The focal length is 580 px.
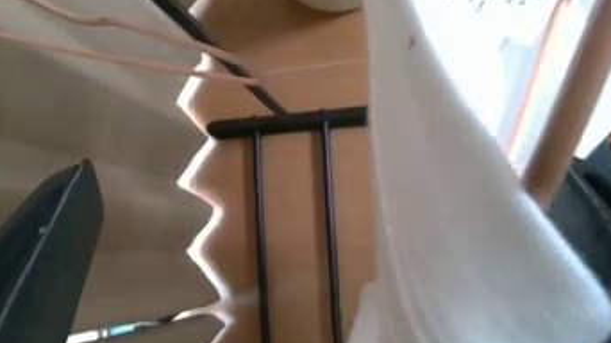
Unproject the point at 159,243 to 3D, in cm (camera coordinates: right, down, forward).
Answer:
(-29.9, 14.8, 116.9)

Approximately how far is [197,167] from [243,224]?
0.175 m

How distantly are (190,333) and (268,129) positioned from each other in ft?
1.601

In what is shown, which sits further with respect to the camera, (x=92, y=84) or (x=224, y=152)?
(x=224, y=152)

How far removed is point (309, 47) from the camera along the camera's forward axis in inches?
53.69

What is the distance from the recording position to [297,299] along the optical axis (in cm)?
128.9

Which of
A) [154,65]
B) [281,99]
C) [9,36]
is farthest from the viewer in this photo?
[281,99]

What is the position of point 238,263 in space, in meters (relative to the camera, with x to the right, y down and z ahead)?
(-0.157, 0.213, 1.329)

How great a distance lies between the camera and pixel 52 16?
33.02 inches

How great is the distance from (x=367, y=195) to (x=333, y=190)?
0.250 feet

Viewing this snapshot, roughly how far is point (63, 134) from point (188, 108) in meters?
0.526

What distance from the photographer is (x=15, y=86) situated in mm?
758

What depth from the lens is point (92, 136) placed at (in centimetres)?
93.7

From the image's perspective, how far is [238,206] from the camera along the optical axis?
4.427 feet

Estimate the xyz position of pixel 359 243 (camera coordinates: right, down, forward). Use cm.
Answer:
(11.6, 15.9, 127.2)

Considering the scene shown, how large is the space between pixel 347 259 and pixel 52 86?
71.0 centimetres

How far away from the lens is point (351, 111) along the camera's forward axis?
1306 mm

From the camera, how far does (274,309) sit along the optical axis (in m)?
1.297

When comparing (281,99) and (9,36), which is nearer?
(9,36)

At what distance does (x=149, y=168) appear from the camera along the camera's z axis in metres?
1.157

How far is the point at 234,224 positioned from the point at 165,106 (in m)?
0.320

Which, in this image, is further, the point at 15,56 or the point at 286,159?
the point at 286,159

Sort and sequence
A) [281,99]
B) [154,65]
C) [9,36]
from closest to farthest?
[9,36] → [154,65] → [281,99]
